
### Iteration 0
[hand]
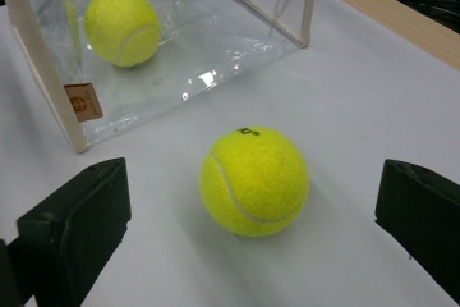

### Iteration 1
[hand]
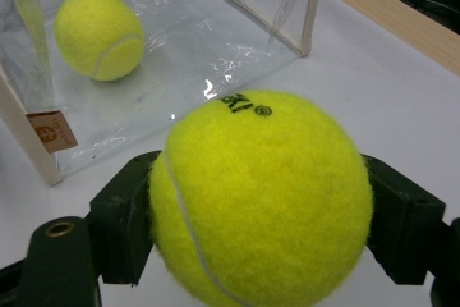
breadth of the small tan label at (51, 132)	19 millimetres
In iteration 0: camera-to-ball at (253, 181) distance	142 millimetres
